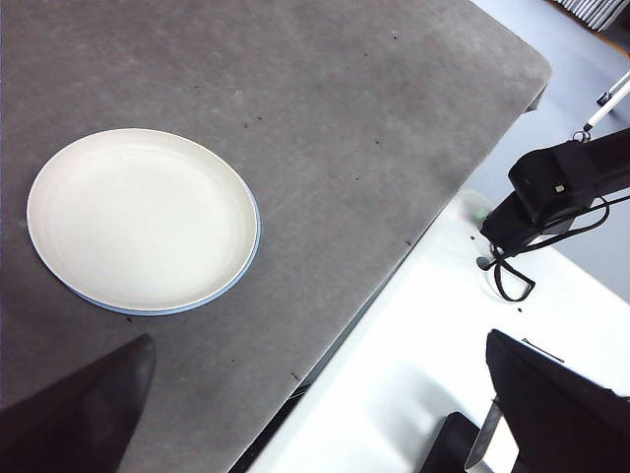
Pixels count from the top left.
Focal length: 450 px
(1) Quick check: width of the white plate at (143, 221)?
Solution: ~213 millimetres
